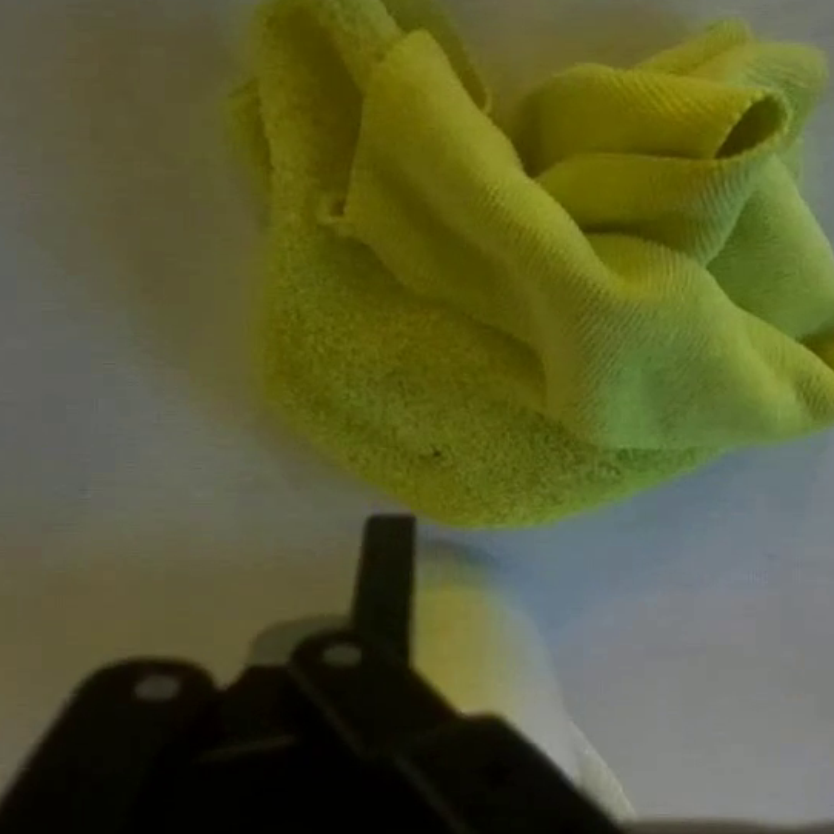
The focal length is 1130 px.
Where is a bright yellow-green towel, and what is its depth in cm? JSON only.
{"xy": [562, 316], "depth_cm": 28.5}
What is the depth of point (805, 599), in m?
0.386
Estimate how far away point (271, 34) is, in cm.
29.1
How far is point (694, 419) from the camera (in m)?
0.302
